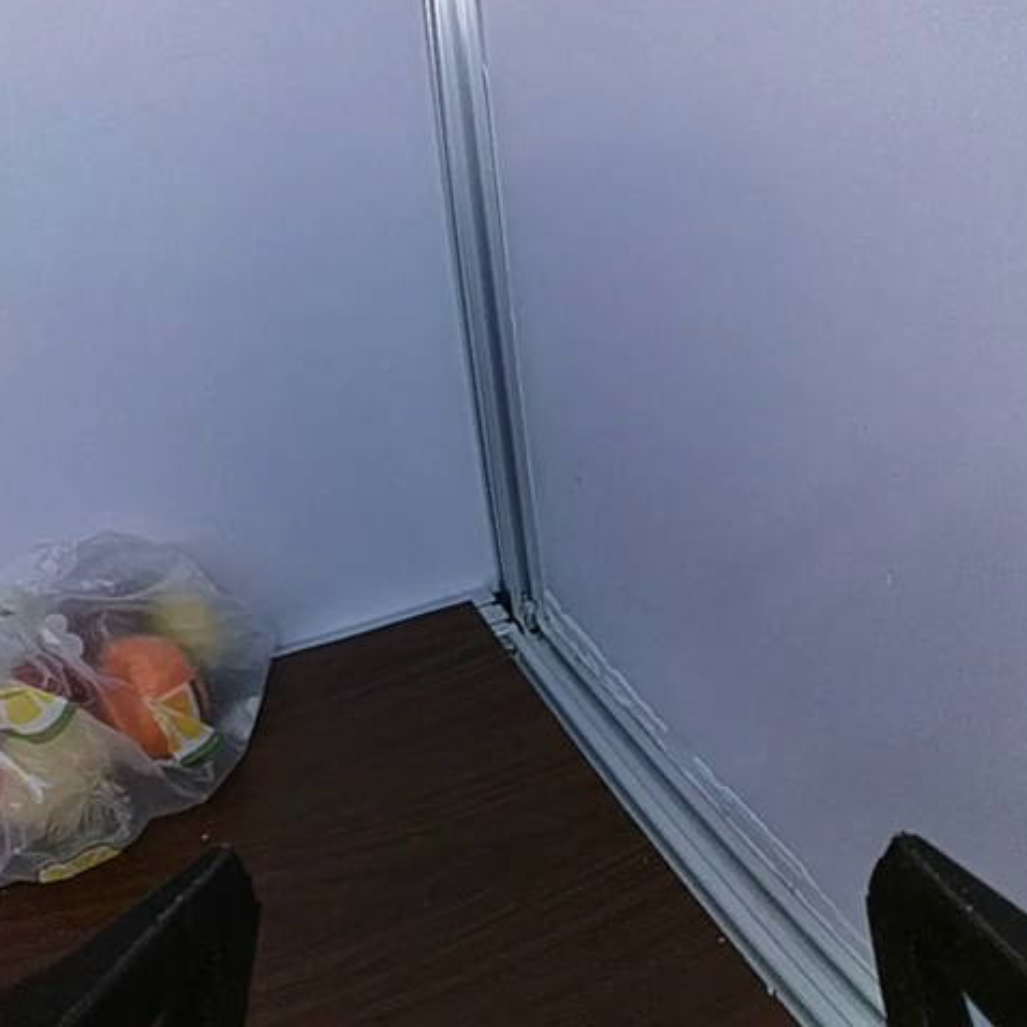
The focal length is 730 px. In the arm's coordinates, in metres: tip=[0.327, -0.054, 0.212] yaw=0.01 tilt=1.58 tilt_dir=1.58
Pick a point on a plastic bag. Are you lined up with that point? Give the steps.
Plastic bag: at (93, 703)
Where the gripper would land, going straight down: below the picture
Gap right in the picture: about -0.275 m
Gap up in the picture: about 0.207 m
Picture right, in the arm's axes = (cos(yaw), sin(yaw)) = (cos(0.01), sin(0.01)) = (1.000, 0.010)
Picture up, in the arm's axes = (-sin(yaw), cos(yaw)) = (-0.010, 1.000)
Move = gap right * picture right + gap up * picture up = -0.275 * (1.000, 0.010) + 0.207 * (-0.010, 1.000) = (-0.277, 0.204) m
Goal = tip + move = (0.327, -0.054) + (-0.277, 0.204) = (0.050, 0.150) m
Distance to move = sqrt((-0.277)^2 + 0.204^2) = 0.344 m
Lined up (within 0.02 m)? 0.344 >= 0.02, so no
